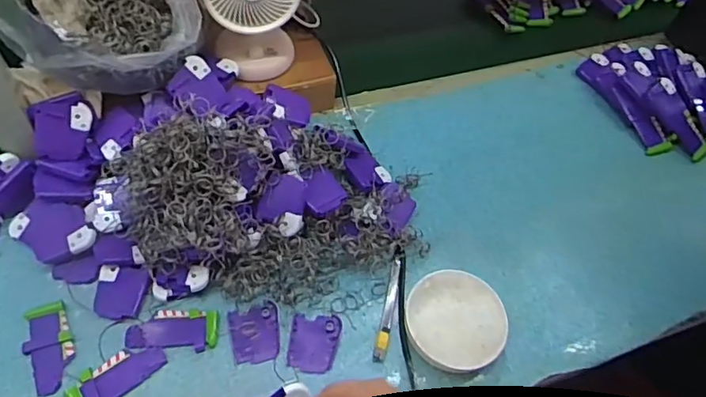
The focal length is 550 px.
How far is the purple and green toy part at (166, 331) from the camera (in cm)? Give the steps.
Edges: (127, 329), (218, 332)
True size ≈ 9.4 cm
Size in pixels = √((218 − 127)² + (332 − 329)²) = 91 px
Distance from the camera = focal length × true size / size in pixels = 550 × 9.4 / 91 = 56.8 cm
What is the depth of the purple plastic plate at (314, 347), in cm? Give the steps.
Edges: (318, 315), (318, 373)
True size ≈ 6.1 cm
Size in pixels = 373 − 315 = 58 px
Distance from the camera = focal length × true size / size in pixels = 550 × 6.1 / 58 = 57.8 cm
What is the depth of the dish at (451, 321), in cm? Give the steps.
Edges: (457, 270), (457, 373)
True size ≈ 11.0 cm
Size in pixels = 373 − 270 = 103 px
Distance from the camera = focal length × true size / size in pixels = 550 × 11.0 / 103 = 58.7 cm
